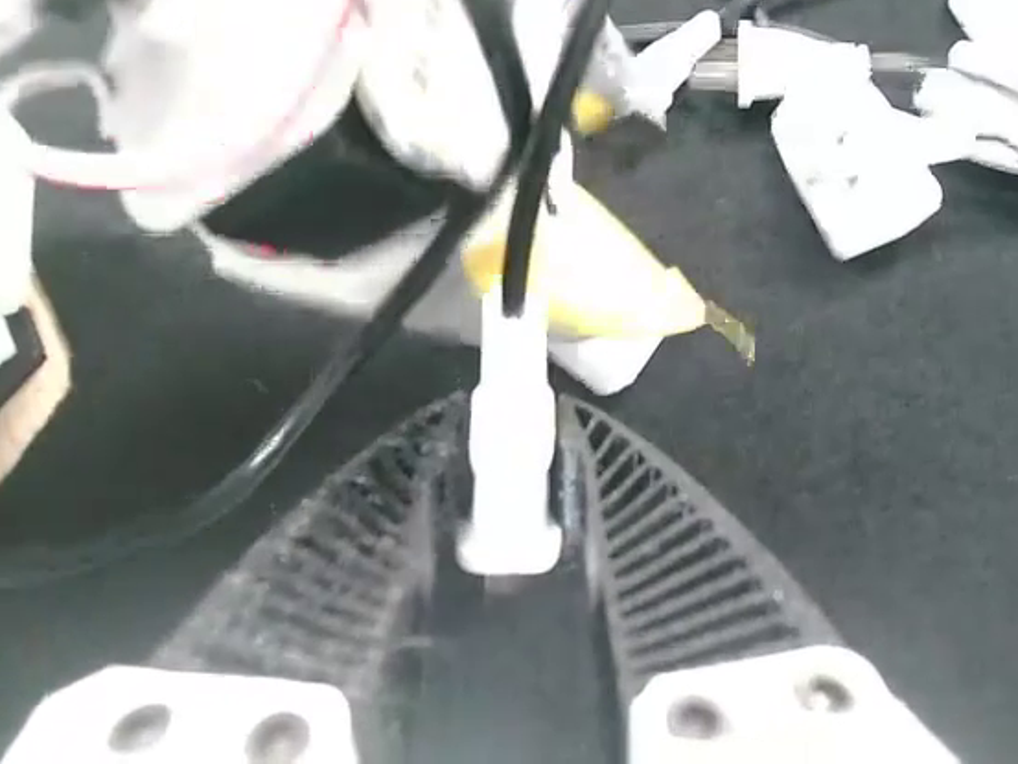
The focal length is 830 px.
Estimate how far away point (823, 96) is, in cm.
23.0
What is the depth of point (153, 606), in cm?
18.8
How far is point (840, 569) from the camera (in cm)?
22.4
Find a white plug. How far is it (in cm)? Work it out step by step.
Location: (510, 538)
Edge pixels: (509, 317), (509, 575)
Apparent size = 575 - 317 = 258 px
True size ≈ 3.8 cm
Depth = focal length × true size / apparent size = 830 × 3.8 / 258 = 12.2 cm
